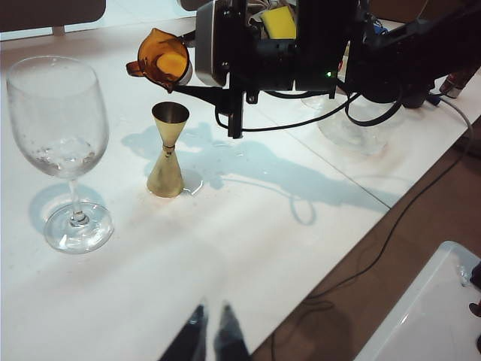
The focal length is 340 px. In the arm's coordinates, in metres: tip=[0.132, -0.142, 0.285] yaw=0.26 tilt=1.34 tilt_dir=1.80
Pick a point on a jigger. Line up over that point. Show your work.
Jigger: pixel (164, 182)
Spot straight below the gripper: below the image
Error right in the image ≈ -0.070 m
Error up in the image ≈ 0.293 m
Image right, in the arm's axes = (cos(yaw), sin(yaw)) = (cos(0.26), sin(0.26)) = (0.966, 0.257)
Image up, in the arm's axes = (-sin(yaw), cos(yaw)) = (-0.257, 0.966)
Move = error right × image right + error up × image up = -0.070 × (0.966, 0.257) + 0.293 × (-0.257, 0.966) = (-0.143, 0.265) m
Target = tip + move = (0.132, -0.142) + (-0.143, 0.265) = (-0.011, 0.123) m
Length of the move = √((-0.143)² + 0.265²) = 0.301 m
Lined up before moving (within 0.02 m)? 0.301 ≥ 0.02, so no
